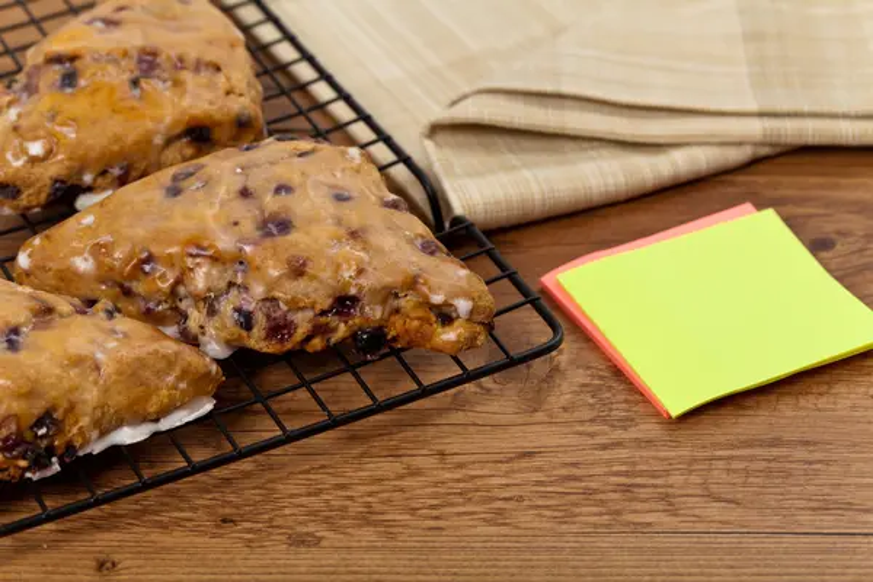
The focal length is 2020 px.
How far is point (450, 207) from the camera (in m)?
0.678
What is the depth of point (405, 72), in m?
0.745
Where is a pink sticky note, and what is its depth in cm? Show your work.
Location: (620, 249)
Opposite edges: (587, 332), (747, 202)
Span in the image = √((747 - 587)² + (332 - 202)²) = 206 px
Physical span ≈ 6.6 cm
Distance = focal length · physical span / span in the image = 2020 · 6.6 / 206 = 64.7 cm
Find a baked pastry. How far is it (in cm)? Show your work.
Location: (268, 255)
Opposite edges: (28, 242), (482, 281)
Span in the image = √((482 - 28)² + (281 - 242)²) = 456 px
Physical span ≈ 13.3 cm
Distance = focal length · physical span / span in the image = 2020 · 13.3 / 456 = 58.9 cm
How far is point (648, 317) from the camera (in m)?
0.638
